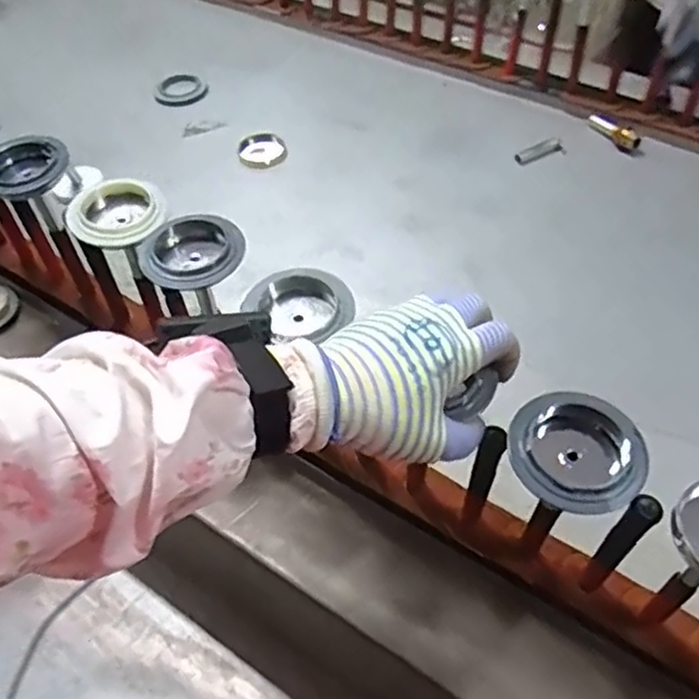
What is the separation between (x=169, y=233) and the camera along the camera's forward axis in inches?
20.90

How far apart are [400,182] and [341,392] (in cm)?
54.5

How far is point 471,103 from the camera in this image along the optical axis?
0.916 metres

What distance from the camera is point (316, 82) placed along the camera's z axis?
1.018m

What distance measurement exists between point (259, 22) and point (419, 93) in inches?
13.82

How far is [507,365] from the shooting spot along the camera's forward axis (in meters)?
0.431

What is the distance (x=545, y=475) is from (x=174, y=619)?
1.556 feet

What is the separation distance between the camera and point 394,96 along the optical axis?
0.963 m

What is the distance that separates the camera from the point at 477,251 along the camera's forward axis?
839 mm

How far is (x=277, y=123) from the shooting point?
0.960m

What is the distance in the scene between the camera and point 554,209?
0.852 meters

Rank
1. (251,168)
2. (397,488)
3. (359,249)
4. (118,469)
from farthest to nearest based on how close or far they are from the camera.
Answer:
(251,168) → (359,249) → (397,488) → (118,469)

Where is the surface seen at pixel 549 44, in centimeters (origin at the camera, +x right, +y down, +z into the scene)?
(27.2, -41.5, 90.9)

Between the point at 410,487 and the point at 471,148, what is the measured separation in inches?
19.82

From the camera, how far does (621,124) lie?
86.7cm

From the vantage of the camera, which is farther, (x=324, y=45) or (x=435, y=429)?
(x=324, y=45)

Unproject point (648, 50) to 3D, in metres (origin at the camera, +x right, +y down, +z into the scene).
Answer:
(0.393, -0.394, 0.880)

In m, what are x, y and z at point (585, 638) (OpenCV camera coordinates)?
(0.177, 0.217, 0.501)

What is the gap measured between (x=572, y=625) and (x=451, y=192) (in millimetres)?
533

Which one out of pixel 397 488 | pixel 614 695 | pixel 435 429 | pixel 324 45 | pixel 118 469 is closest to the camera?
pixel 118 469

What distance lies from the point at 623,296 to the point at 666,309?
56 millimetres

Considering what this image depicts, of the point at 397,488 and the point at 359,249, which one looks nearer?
the point at 397,488

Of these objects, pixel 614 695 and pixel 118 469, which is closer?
pixel 118 469
